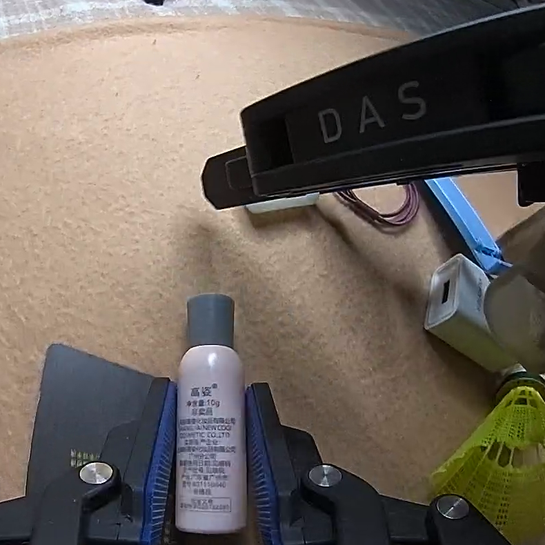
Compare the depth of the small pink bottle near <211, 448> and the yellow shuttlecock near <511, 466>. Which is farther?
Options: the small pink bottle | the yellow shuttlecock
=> the yellow shuttlecock
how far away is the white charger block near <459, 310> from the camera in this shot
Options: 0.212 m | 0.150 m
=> 0.150 m
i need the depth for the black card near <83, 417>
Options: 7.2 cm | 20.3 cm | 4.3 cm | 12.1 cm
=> 12.1 cm
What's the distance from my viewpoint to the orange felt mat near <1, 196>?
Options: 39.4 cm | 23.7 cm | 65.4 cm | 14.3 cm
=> 14.3 cm
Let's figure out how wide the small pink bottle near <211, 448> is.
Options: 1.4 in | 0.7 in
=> 0.7 in
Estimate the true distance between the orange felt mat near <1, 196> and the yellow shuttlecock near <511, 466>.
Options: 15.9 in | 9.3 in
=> 9.3 in
